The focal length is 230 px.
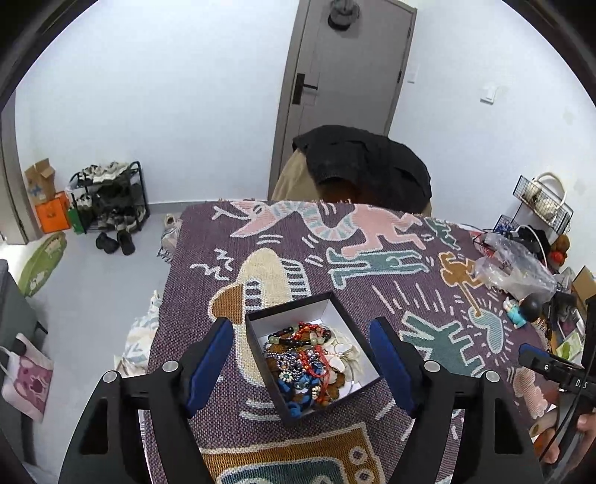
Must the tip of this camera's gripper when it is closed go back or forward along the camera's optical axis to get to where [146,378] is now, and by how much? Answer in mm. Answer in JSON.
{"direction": "back", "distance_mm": 69}

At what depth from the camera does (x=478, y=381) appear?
5.9cm

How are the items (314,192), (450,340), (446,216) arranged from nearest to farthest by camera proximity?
(450,340) → (314,192) → (446,216)

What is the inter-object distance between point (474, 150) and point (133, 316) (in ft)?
6.601

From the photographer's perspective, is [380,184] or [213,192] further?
[213,192]

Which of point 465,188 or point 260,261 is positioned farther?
point 465,188

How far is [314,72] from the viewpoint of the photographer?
1.163 meters

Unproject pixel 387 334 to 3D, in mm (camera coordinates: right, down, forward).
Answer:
(39, 33, 93)

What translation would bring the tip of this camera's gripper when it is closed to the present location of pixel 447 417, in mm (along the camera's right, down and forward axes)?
(45, 13, -85)

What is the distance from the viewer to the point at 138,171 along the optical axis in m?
1.283

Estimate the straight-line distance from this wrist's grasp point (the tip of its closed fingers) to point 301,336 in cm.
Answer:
12.1

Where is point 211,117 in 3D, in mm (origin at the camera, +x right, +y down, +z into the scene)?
(-606, -964, 1265)

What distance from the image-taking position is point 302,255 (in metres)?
0.392

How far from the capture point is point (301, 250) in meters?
0.401

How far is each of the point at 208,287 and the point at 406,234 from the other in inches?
17.74

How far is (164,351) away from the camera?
20.9 cm

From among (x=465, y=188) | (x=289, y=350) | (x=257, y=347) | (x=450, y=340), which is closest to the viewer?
(x=257, y=347)

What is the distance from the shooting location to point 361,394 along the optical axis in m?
0.226

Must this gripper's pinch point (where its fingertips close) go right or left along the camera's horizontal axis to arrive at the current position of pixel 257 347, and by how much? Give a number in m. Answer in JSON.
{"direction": "left", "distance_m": 0.040}

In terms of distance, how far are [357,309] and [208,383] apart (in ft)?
0.905

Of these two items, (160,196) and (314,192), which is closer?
(314,192)

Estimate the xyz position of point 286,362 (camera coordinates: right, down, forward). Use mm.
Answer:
(-15, 107, 221)

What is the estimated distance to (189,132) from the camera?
4.224 ft

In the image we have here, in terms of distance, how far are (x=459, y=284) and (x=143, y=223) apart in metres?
1.975

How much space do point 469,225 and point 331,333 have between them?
76.9 centimetres

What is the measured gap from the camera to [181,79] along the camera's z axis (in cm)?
100.5

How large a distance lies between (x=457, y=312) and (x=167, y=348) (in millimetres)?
458
